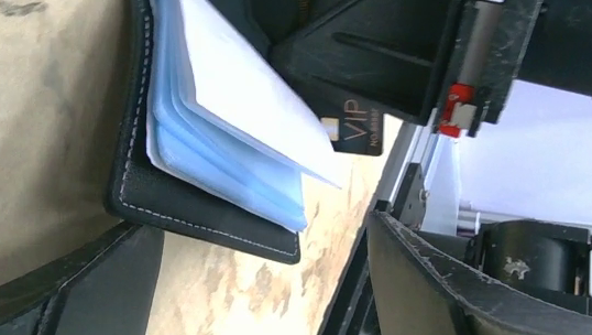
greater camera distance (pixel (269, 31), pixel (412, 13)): Pixel (269, 31).
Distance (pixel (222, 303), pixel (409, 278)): 5.2in.
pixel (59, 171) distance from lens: 5.2in.
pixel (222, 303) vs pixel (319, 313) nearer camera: Pixel (222, 303).
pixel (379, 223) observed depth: 5.2in.
